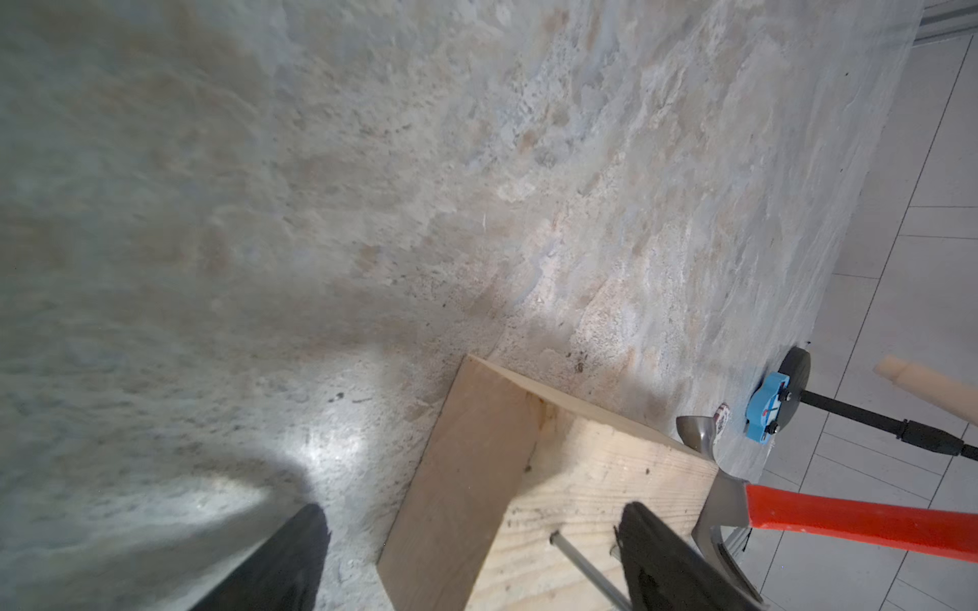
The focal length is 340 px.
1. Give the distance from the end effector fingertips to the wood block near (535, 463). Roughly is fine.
2 cm
